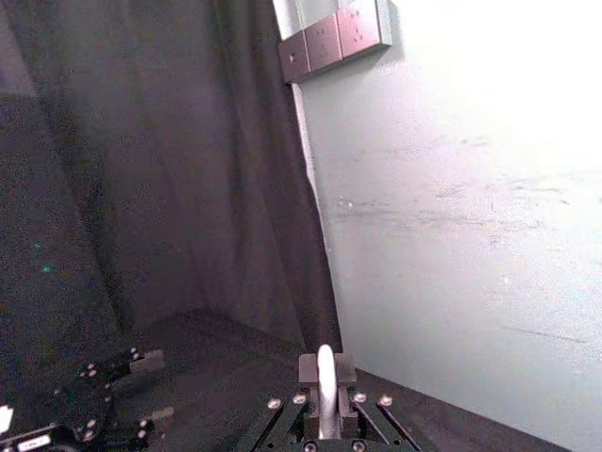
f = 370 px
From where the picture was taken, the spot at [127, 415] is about 0.517 m away.
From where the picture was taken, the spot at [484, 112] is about 0.594 m away.
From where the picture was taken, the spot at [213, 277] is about 0.869 m away.
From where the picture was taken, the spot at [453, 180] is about 0.657 m away.
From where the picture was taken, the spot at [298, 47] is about 0.779 m away.
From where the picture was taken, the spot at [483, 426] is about 0.368 m away.
